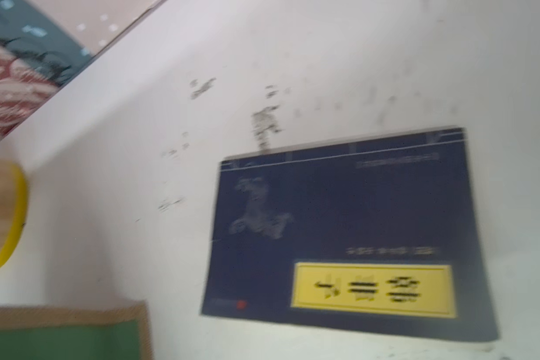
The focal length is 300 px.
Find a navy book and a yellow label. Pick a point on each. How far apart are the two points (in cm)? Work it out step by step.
Navy book: at (346, 240), depth ≈ 20.7 cm
Yellow label: at (363, 287), depth ≈ 18.9 cm
Offset in the image plane ≈ 2.8 cm
Depth offset = 20.7 − 18.9 = 1.8 cm
Distance = √(offset in the image plane² + depth offset²) = √(2.8² + 1.8²) = 3.3 cm
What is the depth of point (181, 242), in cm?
29.2
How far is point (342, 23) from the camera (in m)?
0.25
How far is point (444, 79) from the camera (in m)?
0.21
